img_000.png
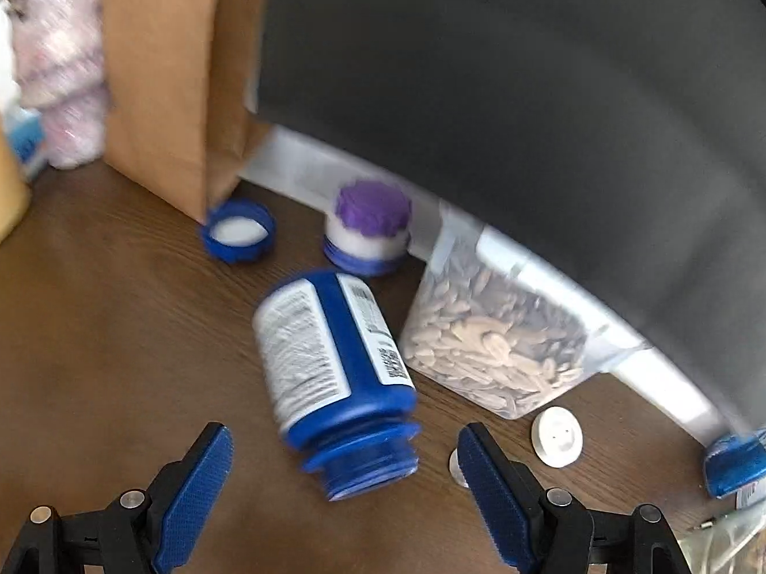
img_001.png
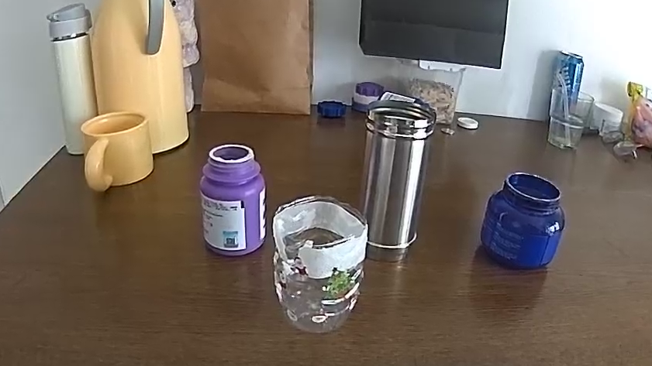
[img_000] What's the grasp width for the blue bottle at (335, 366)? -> 5.9 cm
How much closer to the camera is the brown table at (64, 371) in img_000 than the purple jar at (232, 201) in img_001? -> 26.2 cm
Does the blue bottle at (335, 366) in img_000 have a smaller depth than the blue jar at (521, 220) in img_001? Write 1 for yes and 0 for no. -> 1
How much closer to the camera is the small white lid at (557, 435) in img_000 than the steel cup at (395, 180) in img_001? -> 22.9 cm
